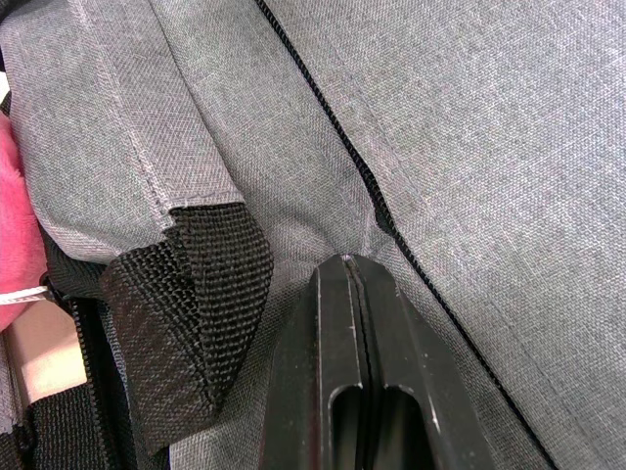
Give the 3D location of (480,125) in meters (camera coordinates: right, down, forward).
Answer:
(0.040, -0.026, 0.091)

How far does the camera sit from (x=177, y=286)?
0.079 m

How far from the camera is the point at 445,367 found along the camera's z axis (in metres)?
0.064

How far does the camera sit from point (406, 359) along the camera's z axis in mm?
62

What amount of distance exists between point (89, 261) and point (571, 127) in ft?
0.399

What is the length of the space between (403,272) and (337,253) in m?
0.017

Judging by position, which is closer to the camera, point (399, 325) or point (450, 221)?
point (399, 325)

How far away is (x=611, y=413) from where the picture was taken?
7.5 centimetres

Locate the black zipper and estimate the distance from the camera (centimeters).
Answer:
(366, 173), 9.8 centimeters

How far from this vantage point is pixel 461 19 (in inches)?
3.60

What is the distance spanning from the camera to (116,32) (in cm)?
10.5

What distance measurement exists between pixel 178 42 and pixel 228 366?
92mm

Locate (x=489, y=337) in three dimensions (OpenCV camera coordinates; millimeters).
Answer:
(39, 22, 83)

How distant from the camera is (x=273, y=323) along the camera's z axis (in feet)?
0.296

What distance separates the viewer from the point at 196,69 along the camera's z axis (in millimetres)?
109

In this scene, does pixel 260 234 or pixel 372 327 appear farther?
pixel 260 234
